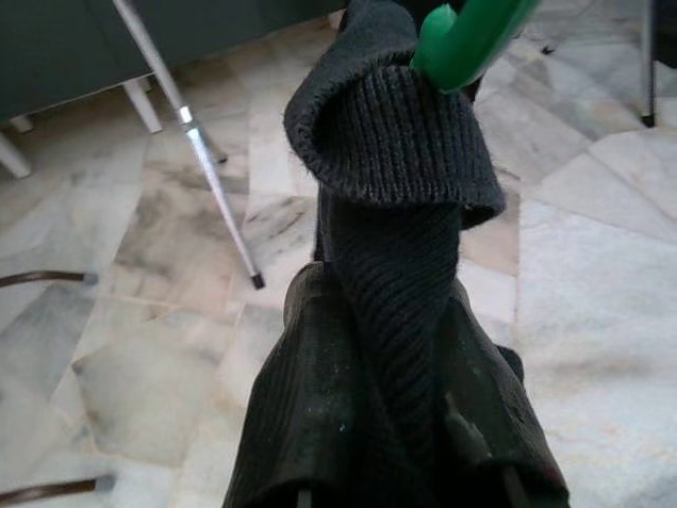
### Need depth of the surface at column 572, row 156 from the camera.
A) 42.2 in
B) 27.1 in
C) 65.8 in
A

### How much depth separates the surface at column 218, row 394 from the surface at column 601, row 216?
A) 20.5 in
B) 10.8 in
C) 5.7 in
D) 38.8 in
C

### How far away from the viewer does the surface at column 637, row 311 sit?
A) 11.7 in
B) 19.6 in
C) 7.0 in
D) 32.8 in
D

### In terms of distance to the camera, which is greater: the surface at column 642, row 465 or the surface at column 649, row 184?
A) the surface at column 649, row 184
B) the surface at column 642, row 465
A

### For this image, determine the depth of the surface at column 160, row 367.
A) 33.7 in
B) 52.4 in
A

